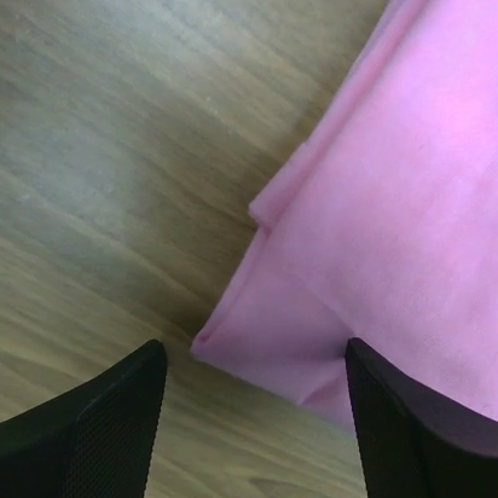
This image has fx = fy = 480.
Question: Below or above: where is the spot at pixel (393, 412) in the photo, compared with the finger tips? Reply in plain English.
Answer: In the photo, the spot at pixel (393, 412) is below the finger tips.

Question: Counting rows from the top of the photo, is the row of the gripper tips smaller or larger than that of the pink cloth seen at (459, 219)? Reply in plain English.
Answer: The row number is larger for the gripper tips.

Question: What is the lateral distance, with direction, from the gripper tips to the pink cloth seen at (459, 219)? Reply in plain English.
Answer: The TCP must translate sideways to align with the pink cloth, by 2.3 inches to the right.

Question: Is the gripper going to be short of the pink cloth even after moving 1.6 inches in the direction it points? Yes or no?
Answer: no

